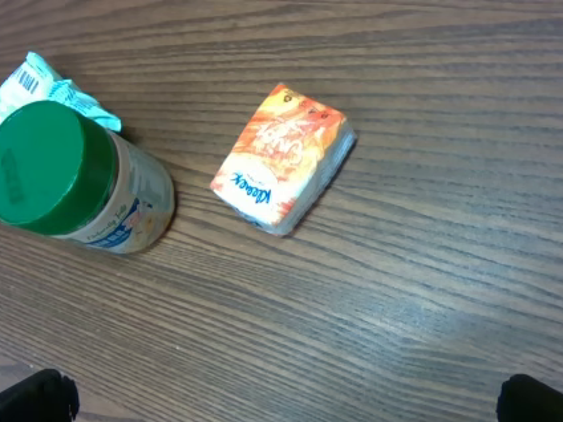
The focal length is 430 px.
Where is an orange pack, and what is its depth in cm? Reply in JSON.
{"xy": [282, 157], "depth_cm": 23.5}
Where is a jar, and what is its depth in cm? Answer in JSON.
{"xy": [73, 185], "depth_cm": 20.2}
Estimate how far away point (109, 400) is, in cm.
26.5
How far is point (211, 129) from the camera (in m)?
0.287
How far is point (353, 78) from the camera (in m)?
0.265
